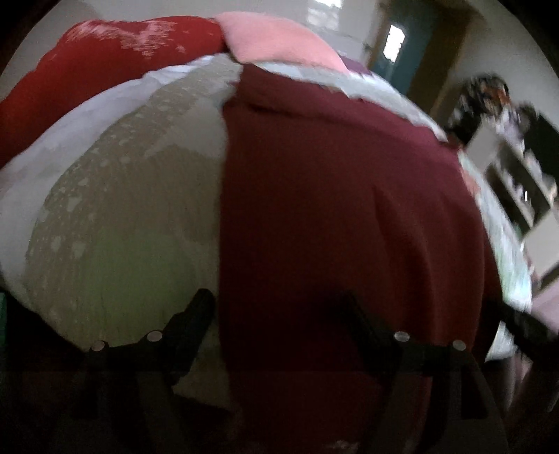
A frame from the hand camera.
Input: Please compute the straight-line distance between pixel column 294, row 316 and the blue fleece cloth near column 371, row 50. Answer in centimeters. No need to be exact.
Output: blue fleece cloth not visible
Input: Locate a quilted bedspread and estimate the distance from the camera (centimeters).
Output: column 122, row 209, 13 cm
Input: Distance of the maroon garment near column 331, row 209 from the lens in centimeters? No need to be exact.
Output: 15
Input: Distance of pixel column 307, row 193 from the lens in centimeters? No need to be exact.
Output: 16
